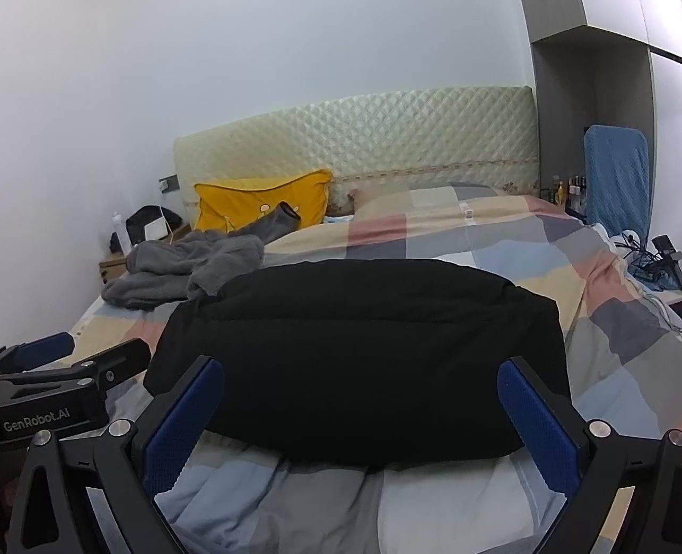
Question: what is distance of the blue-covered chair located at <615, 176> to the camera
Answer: about 823 millimeters

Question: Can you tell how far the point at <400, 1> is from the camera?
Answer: about 1048 millimeters

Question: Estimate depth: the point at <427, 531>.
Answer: about 268 millimeters

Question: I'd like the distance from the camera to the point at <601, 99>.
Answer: about 998 millimeters

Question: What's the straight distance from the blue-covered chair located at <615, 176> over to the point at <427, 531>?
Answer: about 1233 millimeters

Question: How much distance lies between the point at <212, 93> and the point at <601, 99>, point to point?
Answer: about 1884 millimeters

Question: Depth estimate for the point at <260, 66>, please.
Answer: about 1242 millimeters

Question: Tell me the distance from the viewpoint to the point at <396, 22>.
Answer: about 1098 millimeters

